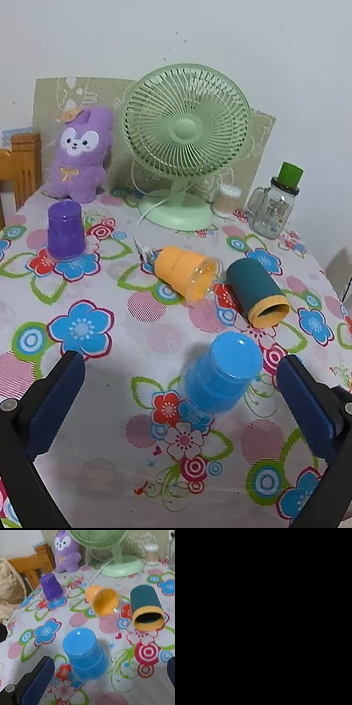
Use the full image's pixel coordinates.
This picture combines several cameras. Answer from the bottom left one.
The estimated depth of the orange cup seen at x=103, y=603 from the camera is 15 inches.
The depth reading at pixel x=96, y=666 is 9 inches.
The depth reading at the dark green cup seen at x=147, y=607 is 10 inches.
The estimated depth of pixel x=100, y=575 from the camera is 21 inches.
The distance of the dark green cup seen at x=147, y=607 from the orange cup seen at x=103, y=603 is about 5 inches.
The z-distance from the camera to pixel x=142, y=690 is 8 inches.
